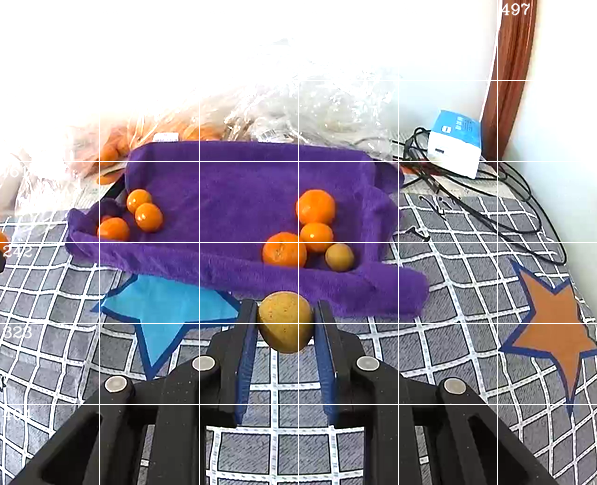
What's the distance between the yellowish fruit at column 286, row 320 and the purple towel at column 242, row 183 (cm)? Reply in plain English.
It comes to 29.1 centimeters.
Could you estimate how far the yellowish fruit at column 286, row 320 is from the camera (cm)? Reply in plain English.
Estimated at 10.4 centimeters.
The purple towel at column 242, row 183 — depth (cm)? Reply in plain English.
I'd say 36.7 centimeters.
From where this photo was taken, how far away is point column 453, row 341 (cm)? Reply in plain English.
It's 21.8 centimeters away.
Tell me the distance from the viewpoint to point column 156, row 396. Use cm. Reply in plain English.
Close to 6.4 centimeters.
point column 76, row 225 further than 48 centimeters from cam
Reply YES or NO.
NO
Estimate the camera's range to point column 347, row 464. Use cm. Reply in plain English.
Approximately 15.8 centimeters.
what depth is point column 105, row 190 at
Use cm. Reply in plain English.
37.7 centimeters.
